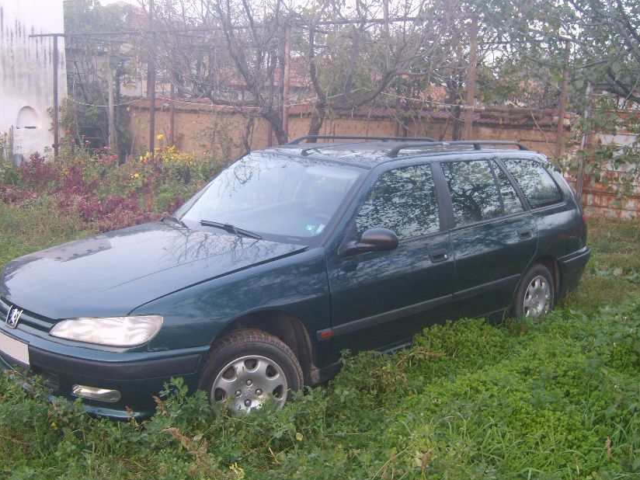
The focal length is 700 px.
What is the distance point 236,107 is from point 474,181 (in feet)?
16.4

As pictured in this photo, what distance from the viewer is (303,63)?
380 inches

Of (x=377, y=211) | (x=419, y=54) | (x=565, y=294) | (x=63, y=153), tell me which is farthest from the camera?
(x=63, y=153)

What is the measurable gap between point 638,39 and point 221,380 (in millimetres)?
4050

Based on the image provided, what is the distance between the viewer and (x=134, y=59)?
12.7m

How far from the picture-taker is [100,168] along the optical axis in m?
11.5

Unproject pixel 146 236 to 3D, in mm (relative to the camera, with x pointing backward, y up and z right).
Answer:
(-4912, 24, -1210)

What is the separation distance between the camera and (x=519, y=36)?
618 centimetres

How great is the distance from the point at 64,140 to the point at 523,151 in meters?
10.1

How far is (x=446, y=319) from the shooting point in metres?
5.15

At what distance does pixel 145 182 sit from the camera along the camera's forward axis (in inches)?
425

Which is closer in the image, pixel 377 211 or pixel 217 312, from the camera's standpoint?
pixel 217 312

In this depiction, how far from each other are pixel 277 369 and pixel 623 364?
2.17m

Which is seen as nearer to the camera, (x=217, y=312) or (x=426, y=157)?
(x=217, y=312)

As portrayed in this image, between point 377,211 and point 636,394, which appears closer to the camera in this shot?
point 636,394

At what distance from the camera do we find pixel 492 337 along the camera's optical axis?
518cm

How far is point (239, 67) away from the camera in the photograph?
29.3ft

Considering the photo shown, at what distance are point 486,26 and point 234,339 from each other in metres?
4.85

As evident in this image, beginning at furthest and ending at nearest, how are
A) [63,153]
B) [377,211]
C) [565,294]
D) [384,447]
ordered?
[63,153]
[565,294]
[377,211]
[384,447]

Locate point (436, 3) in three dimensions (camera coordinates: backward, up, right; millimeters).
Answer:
(-8684, 2919, 1433)

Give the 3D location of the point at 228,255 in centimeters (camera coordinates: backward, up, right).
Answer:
(-430, -9, -56)

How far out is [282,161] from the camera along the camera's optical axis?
213 inches

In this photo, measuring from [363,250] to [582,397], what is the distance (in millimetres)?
1563
